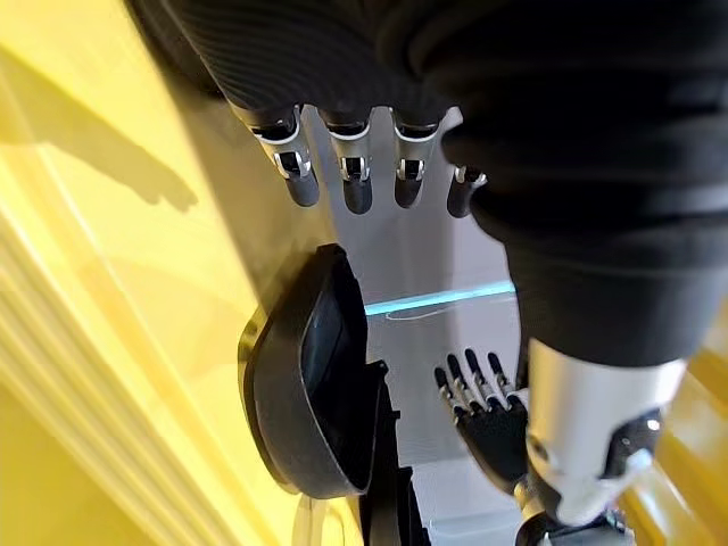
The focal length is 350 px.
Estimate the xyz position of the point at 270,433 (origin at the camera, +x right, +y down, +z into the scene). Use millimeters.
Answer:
(-63, 88, 225)

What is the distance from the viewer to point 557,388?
64 millimetres

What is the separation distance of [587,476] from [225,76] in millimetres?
114

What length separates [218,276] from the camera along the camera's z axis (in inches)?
8.45

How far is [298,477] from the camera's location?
235 mm

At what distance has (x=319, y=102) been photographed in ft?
0.28

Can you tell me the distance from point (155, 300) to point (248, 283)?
93 millimetres

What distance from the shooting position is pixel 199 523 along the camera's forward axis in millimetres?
183

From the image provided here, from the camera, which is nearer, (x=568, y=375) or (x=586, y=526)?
(x=568, y=375)

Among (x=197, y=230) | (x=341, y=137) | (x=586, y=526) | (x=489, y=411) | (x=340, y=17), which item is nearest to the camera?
(x=340, y=17)

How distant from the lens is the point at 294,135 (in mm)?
134

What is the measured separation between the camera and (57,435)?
0.15 meters

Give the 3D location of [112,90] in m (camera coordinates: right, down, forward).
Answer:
(-0.109, -0.086, 0.151)

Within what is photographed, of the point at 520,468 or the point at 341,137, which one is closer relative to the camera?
the point at 341,137

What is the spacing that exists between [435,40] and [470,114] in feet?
0.04

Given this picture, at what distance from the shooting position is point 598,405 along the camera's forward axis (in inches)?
2.42

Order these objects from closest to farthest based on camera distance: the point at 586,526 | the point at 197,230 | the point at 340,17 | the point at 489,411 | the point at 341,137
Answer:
the point at 340,17, the point at 341,137, the point at 197,230, the point at 586,526, the point at 489,411

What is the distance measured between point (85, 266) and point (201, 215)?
0.09m

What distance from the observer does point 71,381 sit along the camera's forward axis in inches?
5.30

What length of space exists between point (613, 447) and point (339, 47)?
8.9cm

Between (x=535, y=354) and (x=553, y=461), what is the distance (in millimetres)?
24

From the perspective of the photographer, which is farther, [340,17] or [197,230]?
[197,230]

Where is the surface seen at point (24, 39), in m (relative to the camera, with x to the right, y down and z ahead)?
(-0.114, -0.083, 0.114)
